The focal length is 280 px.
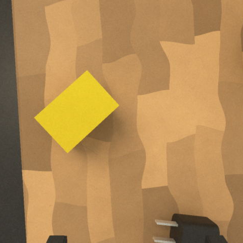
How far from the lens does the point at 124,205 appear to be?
220mm

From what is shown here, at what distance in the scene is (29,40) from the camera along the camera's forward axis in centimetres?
21.2

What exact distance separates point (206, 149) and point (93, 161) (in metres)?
0.090

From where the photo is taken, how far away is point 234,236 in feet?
0.760

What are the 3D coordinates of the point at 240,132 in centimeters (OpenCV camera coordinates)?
(9.6, 0.9, 23.3)

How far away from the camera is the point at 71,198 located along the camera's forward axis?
215 mm

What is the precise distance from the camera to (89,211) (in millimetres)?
217

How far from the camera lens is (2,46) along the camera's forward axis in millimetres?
1108

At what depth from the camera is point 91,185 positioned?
21.7 centimetres

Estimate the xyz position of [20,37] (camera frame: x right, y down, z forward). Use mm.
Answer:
(-76, -63, 211)

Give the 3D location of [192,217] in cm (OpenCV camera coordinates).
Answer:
(5.3, 7.2, 21.6)

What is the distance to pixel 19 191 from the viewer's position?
1.112 m

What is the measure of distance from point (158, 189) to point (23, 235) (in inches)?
41.69

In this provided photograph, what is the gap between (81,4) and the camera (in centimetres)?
21.7
